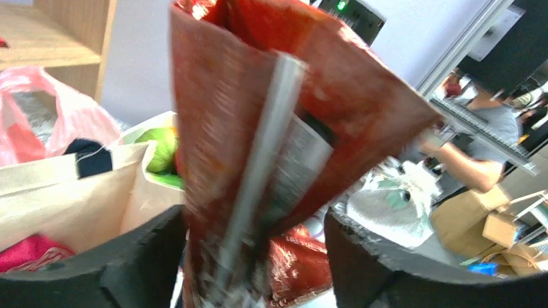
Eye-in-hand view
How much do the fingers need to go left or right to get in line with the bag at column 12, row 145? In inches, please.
left by 11.6 in

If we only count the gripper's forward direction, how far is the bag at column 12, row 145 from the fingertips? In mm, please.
177 mm

